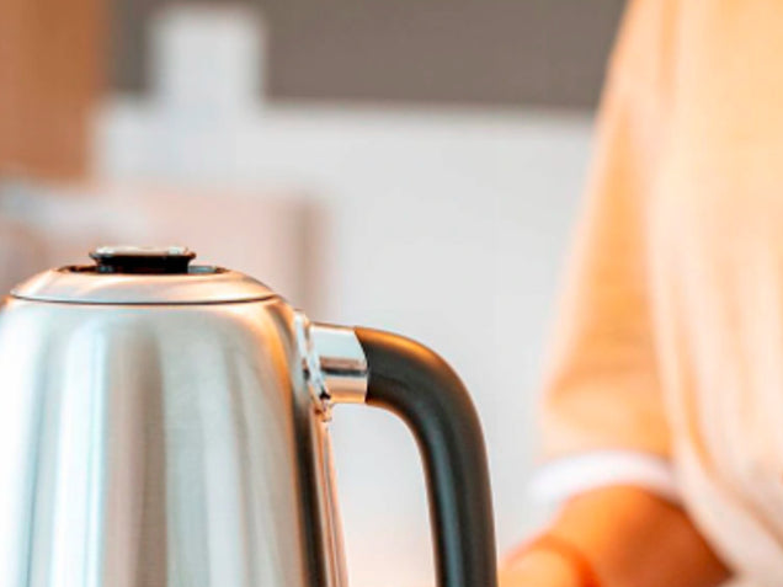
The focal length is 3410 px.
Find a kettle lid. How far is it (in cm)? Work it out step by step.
Pixel: (142, 279)
Endpoints: (21, 282), (271, 293)
Span in pixels = √((271 - 21)² + (293 - 282)²) = 250 px
Physical span ≈ 9.0 cm
Distance = focal length · physical span / span in pixels = 3410 · 9.0 / 250 = 122.8 cm
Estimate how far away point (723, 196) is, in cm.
174.5
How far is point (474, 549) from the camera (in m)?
1.24
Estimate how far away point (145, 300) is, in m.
1.21
